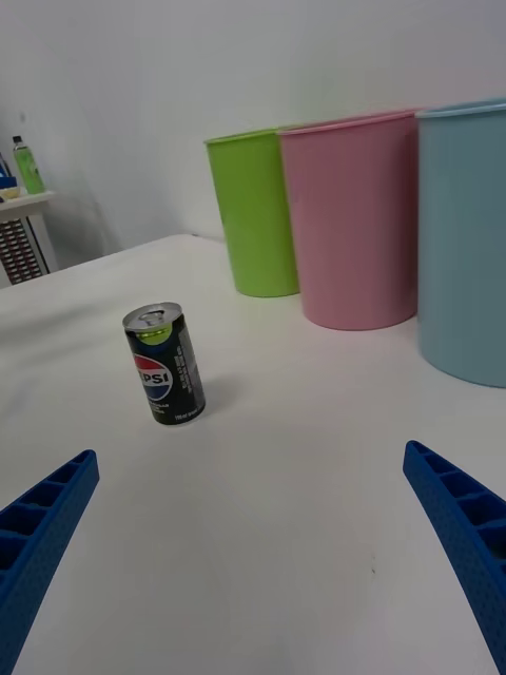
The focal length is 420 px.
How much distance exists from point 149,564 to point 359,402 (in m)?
0.216

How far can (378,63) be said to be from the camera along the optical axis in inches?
19.57

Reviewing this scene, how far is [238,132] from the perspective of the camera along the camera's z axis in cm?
75.4

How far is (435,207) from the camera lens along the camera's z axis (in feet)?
1.097

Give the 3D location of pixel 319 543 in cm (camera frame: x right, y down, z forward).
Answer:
(4.4, 12.7, 25.7)

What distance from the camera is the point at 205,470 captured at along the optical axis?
1.077 feet

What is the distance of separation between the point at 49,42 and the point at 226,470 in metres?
1.535

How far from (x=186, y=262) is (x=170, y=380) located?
1.789 ft

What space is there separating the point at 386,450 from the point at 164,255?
74.4 cm

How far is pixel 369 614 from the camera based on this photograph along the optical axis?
21.7cm

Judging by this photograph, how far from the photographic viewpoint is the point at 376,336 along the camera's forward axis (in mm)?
472

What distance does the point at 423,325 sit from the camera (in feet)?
1.333

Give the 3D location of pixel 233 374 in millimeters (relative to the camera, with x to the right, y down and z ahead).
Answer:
(-16, 37, 448)

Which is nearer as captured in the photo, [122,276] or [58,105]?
[122,276]

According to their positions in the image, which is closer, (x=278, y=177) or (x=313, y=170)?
(x=313, y=170)

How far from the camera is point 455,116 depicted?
28.6 centimetres

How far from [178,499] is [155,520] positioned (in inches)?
0.87

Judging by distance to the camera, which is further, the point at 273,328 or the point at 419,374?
the point at 273,328

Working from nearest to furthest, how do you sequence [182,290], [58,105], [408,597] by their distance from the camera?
[408,597]
[182,290]
[58,105]

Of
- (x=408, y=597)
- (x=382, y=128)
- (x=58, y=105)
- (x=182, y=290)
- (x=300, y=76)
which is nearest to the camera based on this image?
(x=408, y=597)

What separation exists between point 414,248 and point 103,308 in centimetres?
49.3

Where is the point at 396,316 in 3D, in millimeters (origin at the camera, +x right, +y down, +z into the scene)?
(172, -28, 482)

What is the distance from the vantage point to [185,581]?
9.78 inches
